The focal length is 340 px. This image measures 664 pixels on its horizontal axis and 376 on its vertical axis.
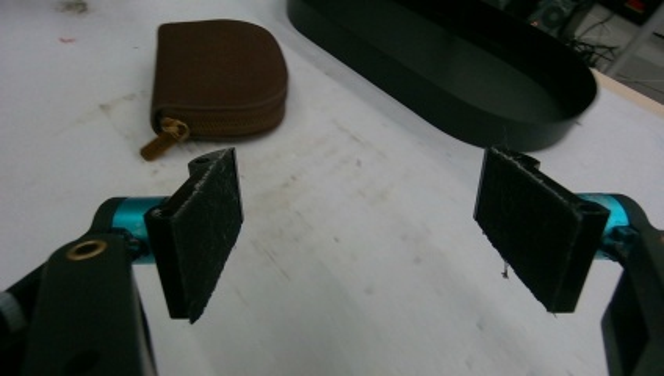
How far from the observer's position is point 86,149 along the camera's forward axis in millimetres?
203

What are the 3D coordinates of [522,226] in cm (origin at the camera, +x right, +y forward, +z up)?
(5.1, 9.0, -1.0)

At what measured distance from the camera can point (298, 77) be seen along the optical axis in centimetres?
27.1

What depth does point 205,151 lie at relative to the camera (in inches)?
8.36

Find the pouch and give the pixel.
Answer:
(215, 74)

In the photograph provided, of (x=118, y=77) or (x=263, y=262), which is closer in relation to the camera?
(x=263, y=262)

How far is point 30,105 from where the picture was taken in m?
0.220

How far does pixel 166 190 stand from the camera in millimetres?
191

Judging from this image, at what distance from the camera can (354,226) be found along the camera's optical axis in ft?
0.628

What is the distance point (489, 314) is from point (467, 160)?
4.16 inches

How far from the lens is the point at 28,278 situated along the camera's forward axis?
67 millimetres

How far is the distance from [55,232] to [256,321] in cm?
11.1

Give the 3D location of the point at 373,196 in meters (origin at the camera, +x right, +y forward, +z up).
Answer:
(0.025, 0.206, -0.005)

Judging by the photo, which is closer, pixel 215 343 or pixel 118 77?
pixel 215 343

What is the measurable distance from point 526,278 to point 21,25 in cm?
38.3

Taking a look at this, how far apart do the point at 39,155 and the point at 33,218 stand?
0.149 ft

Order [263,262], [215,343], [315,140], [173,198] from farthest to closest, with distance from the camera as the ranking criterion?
[315,140]
[263,262]
[215,343]
[173,198]

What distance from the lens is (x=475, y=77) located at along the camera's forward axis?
0.984ft
